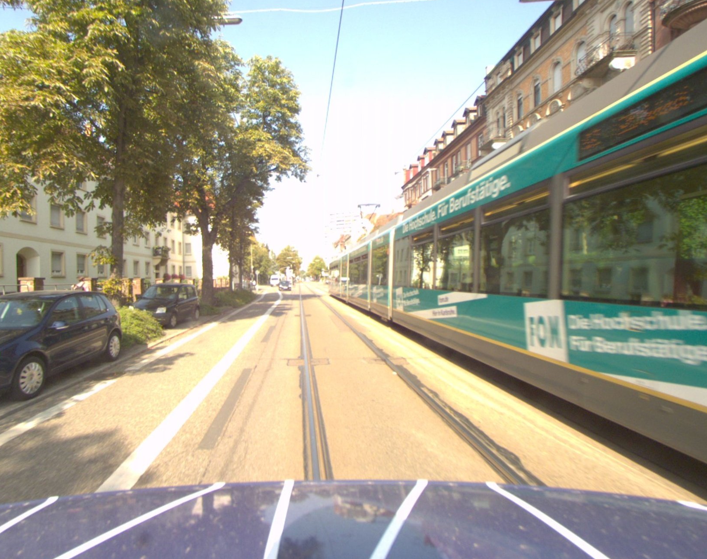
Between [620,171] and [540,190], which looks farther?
[540,190]

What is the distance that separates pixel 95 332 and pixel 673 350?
7.87m

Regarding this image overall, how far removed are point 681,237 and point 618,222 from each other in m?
2.63

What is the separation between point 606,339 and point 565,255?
4.91m

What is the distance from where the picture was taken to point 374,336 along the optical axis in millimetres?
11199

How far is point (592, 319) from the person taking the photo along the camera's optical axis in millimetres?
3852

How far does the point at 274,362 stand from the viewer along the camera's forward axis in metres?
7.65

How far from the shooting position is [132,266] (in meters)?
31.9

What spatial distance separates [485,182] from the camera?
6.28 m

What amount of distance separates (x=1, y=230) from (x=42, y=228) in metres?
3.21

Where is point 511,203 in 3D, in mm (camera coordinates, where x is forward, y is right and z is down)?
(5131, 1824, -908)

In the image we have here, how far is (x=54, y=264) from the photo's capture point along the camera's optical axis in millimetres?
21315

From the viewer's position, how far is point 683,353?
3.01 meters

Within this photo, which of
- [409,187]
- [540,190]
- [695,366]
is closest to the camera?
[695,366]

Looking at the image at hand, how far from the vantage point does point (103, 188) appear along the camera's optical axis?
9.44 meters

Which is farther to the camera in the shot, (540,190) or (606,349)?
(540,190)

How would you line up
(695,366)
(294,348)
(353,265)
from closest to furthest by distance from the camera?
(695,366) < (294,348) < (353,265)

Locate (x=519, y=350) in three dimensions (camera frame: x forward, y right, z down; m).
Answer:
(4.96, 1.86, 0.83)

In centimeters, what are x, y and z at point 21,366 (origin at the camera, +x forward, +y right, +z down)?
(475, -461, 121)

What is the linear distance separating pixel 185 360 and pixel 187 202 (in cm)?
1112

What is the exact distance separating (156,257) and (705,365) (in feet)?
134

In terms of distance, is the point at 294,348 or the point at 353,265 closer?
the point at 294,348

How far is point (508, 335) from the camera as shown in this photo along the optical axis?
5140 mm
